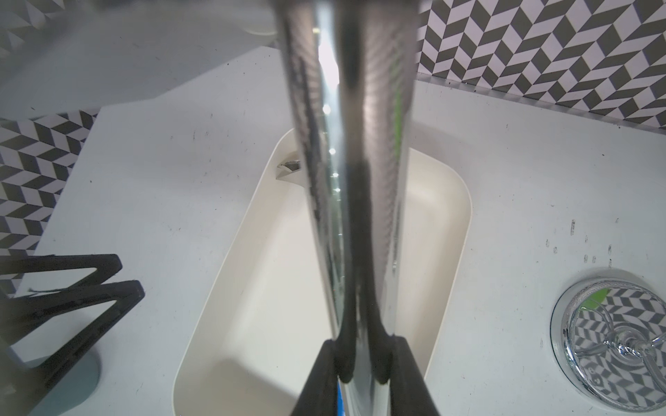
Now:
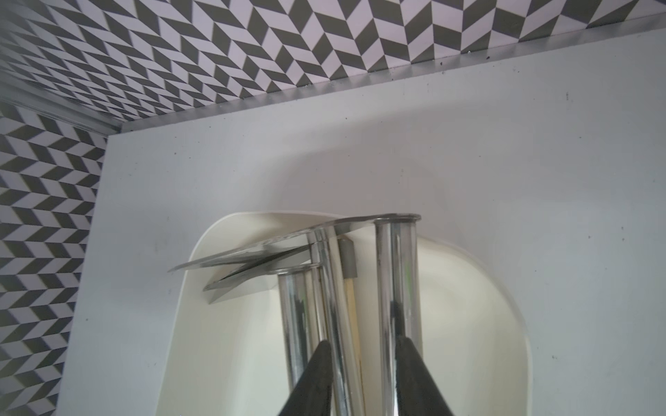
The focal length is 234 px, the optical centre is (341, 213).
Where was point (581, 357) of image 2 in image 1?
[478, 251]
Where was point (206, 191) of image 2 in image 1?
[259, 106]
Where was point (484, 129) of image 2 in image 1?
[462, 130]
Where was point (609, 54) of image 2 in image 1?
[528, 114]
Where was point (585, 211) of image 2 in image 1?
[498, 185]
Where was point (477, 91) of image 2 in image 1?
[464, 107]
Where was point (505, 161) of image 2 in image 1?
[468, 150]
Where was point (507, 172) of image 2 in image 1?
[468, 156]
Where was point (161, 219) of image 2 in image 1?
[209, 115]
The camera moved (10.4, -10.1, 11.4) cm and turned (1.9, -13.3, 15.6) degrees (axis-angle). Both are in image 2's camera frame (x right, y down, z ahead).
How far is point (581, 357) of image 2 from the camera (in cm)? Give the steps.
Match in image 1: (478, 251)
Lens distortion: small, but non-square pixels can throw off triangulation
Depth by eye ≈ 16.8 cm
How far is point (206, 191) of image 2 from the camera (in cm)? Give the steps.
Match in image 1: (259, 106)
Lens distortion: small, but non-square pixels can throw off triangulation
Depth by eye ≈ 32.8 cm
